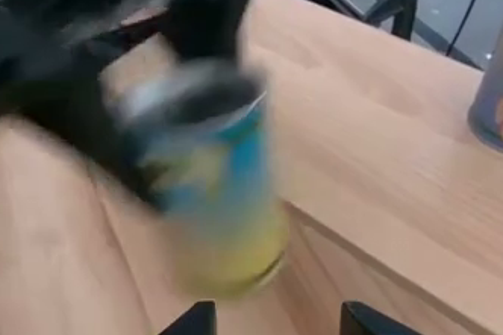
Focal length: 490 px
<question>What is the longest measurement of the yellow-sided can located at column 193, row 112? No need to be exact. Tell me briefly.</question>
<answer>My estimate is 110 millimeters.</answer>
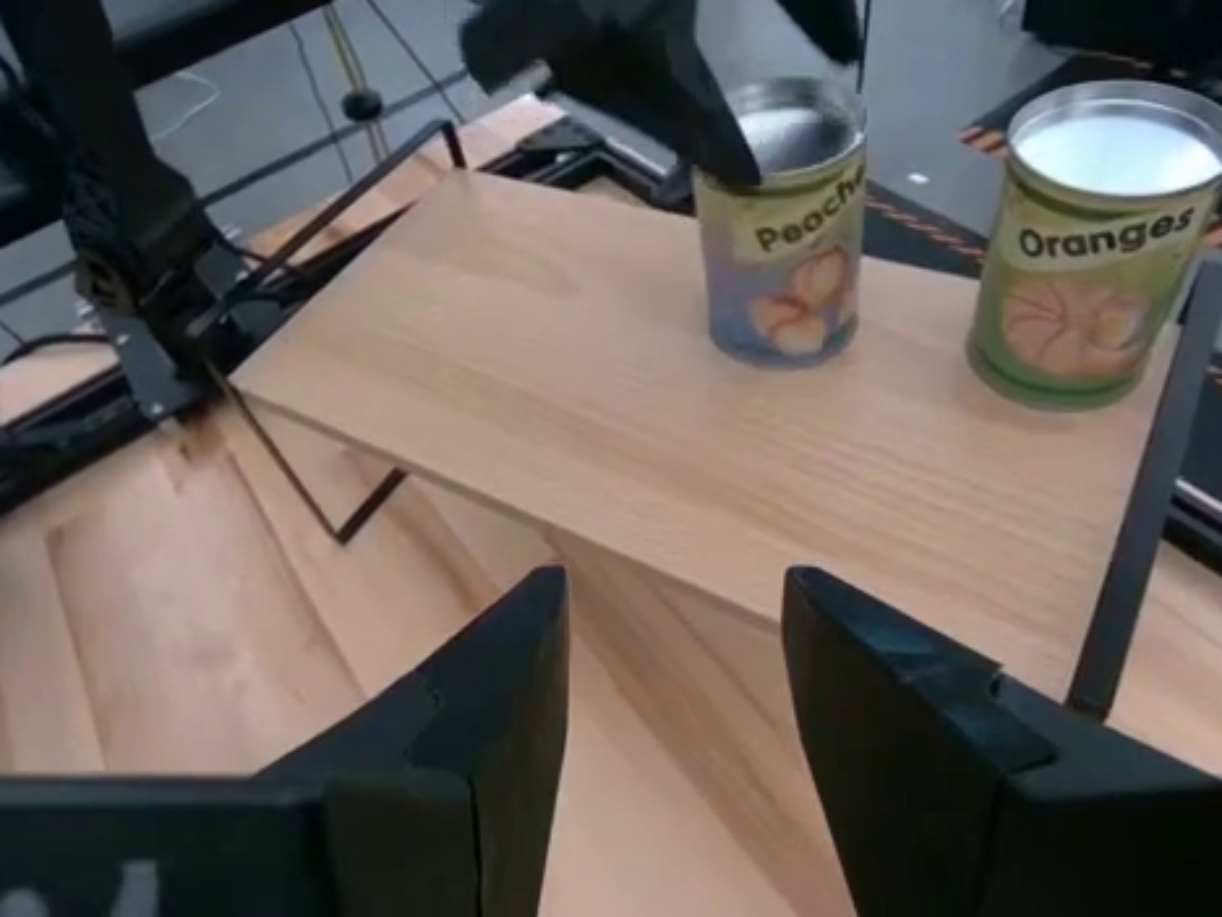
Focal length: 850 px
<question>What is the longest measurement of the can located at column 1126, row 147? No need to be exact. Tell me briefly.</question>
<answer>My estimate is 119 millimeters.</answer>
